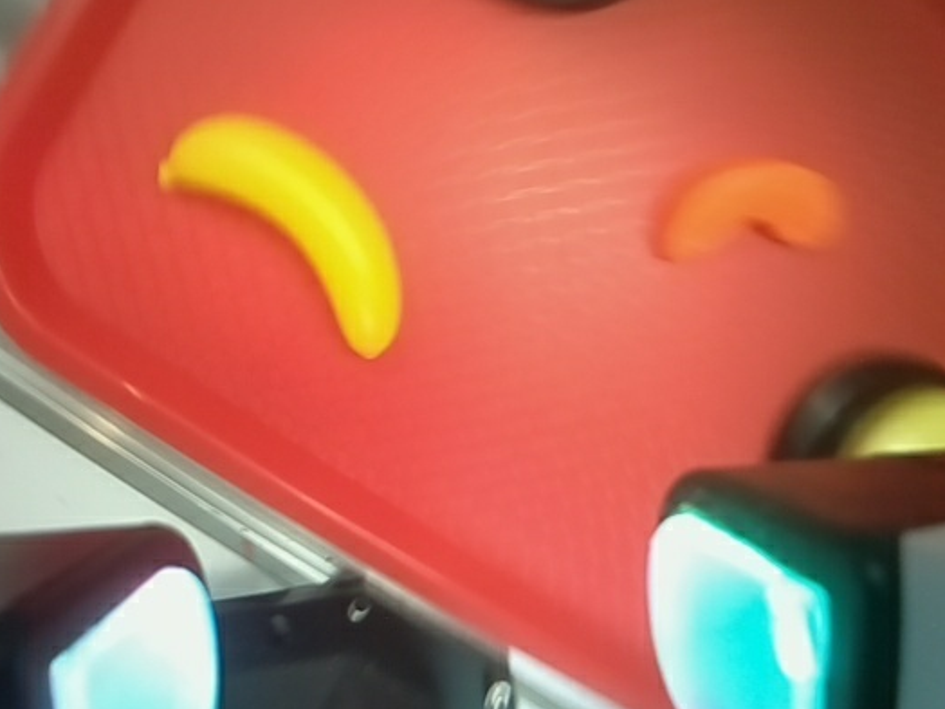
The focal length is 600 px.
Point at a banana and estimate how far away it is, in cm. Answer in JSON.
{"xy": [251, 163], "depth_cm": 17.4}
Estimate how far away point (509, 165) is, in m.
0.193
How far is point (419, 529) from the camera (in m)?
0.206
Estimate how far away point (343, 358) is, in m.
0.198
